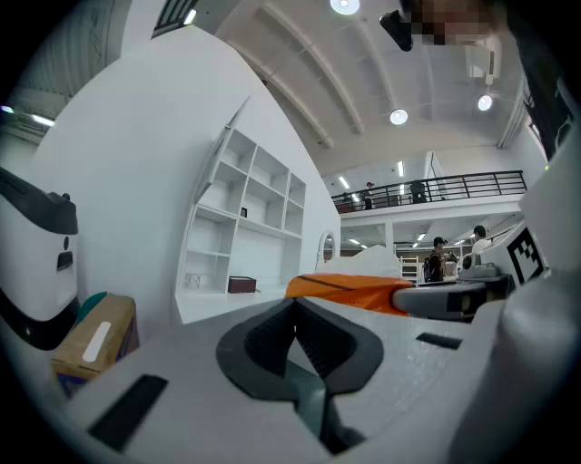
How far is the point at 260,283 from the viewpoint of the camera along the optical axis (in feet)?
4.068

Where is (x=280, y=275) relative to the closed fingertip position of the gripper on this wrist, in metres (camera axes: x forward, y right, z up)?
(1.311, -0.123, -0.414)

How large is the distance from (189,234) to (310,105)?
14.872ft

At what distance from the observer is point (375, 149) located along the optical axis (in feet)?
12.388

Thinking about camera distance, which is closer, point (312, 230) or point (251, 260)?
point (251, 260)

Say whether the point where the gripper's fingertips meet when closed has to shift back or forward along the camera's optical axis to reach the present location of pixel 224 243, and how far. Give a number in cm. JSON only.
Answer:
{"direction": "forward", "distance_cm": 79.4}

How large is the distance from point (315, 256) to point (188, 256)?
161.1cm

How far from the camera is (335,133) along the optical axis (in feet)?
12.611

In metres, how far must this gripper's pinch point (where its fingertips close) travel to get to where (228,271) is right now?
0.810

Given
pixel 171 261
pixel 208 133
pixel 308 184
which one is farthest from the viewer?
pixel 308 184

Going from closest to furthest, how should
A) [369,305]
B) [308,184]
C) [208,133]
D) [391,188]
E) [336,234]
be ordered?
[369,305] < [208,133] < [308,184] < [336,234] < [391,188]

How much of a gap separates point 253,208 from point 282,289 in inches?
30.72

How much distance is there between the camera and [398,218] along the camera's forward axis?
3393 millimetres

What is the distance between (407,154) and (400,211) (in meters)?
2.131

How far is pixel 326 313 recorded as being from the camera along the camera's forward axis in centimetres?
7.8

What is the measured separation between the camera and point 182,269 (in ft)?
1.911

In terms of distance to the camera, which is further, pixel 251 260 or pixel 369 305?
pixel 251 260

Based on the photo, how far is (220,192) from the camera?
0.996 metres

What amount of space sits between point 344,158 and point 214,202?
185.57 inches

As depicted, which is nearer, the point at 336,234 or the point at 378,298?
the point at 378,298

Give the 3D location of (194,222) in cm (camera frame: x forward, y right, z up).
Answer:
(84.4, -68.0, 6.3)

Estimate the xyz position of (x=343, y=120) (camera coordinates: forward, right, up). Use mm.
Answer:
(3339, 1574, 3397)

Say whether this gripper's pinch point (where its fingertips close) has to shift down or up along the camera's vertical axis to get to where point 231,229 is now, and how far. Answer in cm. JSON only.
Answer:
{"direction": "up", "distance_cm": 6.5}

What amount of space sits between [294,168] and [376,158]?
386.6cm

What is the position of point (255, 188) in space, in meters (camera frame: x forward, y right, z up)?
(1.106, -0.305, 0.360)

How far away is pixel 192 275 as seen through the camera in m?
0.707

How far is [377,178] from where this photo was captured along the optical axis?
4525 mm
